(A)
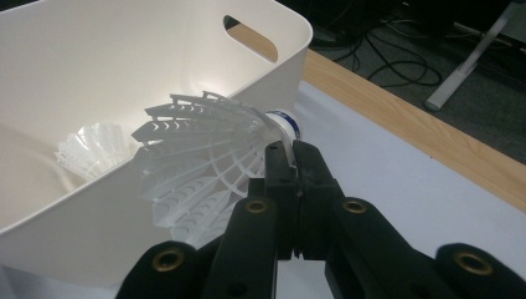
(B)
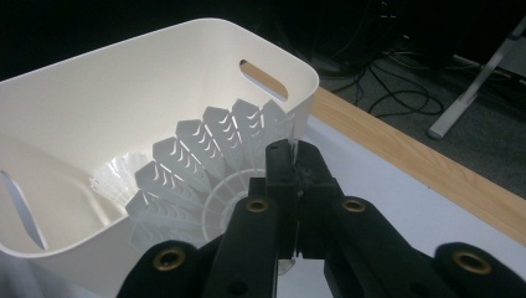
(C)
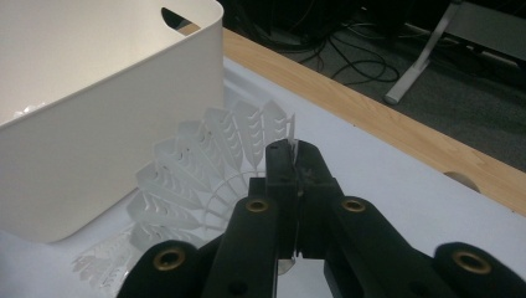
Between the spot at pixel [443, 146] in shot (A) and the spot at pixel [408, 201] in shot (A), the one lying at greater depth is the spot at pixel [443, 146] in shot (A).
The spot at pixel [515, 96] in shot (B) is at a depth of 152 centimeters.
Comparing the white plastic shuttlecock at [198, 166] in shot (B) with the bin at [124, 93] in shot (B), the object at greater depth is the bin.
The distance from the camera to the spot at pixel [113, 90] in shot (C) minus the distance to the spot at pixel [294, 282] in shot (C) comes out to -6 centimeters.
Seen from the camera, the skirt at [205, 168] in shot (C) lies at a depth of 17 centimeters.
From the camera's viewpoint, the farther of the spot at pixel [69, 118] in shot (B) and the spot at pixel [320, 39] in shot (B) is the spot at pixel [320, 39] in shot (B).
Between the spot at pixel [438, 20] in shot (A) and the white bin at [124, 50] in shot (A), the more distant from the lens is the spot at pixel [438, 20] in shot (A).
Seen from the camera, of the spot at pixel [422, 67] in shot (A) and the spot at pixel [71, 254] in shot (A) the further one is the spot at pixel [422, 67] in shot (A).
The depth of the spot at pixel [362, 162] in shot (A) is 32 centimeters.
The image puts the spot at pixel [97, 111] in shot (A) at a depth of 31 centimeters.
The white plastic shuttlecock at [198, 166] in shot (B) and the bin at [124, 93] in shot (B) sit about 20 centimeters from each other.
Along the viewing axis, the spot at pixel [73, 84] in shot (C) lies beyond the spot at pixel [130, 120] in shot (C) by 12 centimeters.
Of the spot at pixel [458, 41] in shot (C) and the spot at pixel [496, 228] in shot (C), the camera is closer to the spot at pixel [496, 228] in shot (C).
